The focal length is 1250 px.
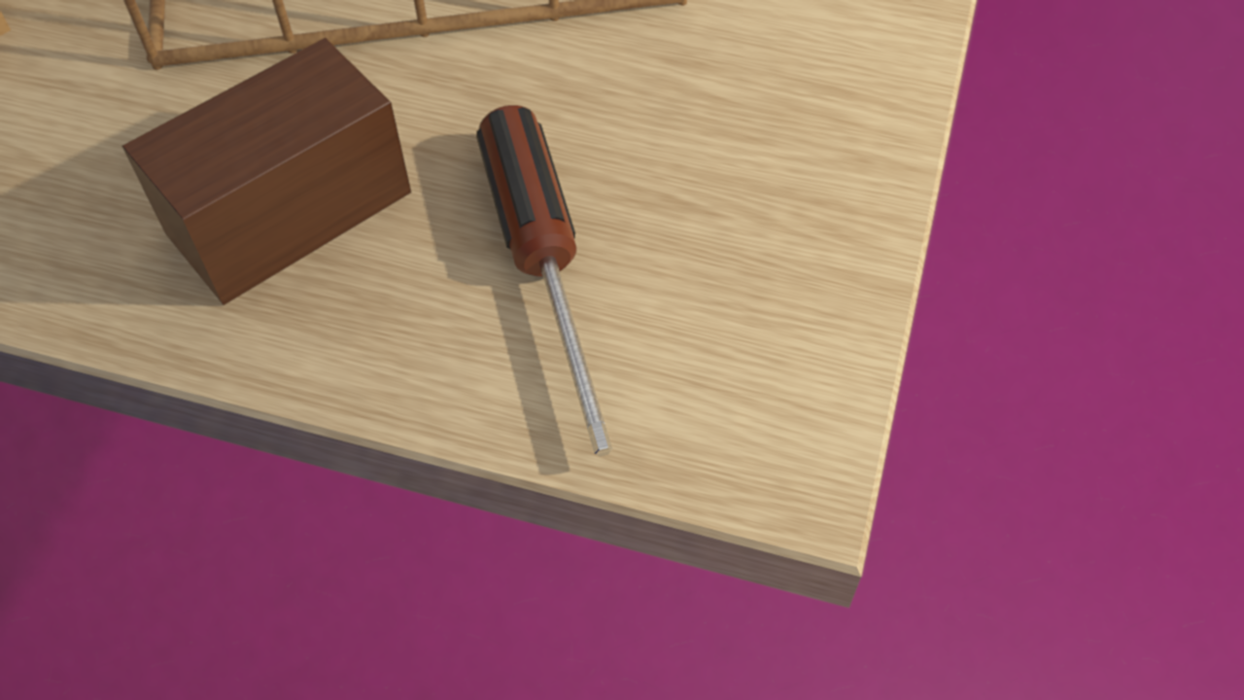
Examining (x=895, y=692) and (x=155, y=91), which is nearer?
(x=155, y=91)

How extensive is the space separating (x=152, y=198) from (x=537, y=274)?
0.14 metres

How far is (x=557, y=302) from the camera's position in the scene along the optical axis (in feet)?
1.41

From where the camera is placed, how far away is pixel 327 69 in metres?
0.44

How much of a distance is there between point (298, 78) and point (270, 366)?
0.337 ft

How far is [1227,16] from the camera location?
1.64 meters

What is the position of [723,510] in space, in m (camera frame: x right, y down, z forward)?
(0.033, 0.052, 0.402)

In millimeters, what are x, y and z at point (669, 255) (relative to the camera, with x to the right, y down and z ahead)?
(17, -35, 459)

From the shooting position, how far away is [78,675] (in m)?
1.16

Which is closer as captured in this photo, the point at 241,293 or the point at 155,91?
the point at 241,293

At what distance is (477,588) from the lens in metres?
1.21

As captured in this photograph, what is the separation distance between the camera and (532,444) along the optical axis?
16.38 inches

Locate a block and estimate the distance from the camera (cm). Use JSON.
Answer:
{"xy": [272, 168], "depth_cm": 41.9}

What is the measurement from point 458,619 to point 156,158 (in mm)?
833

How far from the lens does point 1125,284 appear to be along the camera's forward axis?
1.40 metres

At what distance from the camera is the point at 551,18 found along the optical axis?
0.53 m

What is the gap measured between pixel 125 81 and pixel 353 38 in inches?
3.71

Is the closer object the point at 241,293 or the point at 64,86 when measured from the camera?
the point at 241,293
